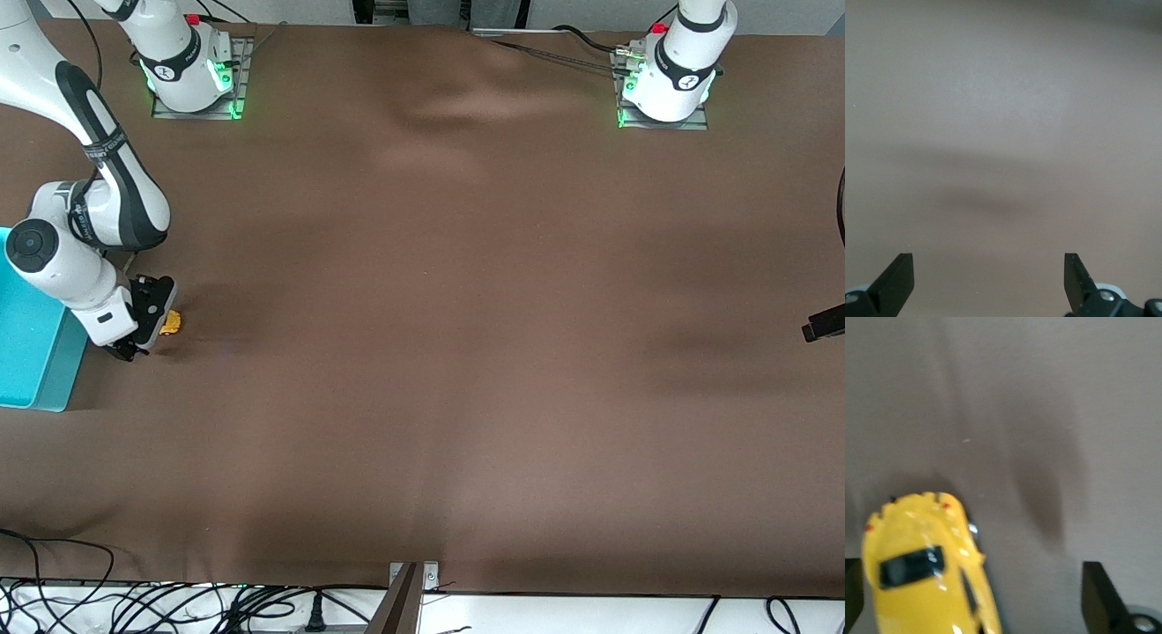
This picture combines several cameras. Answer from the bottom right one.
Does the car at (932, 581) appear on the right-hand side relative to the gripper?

no

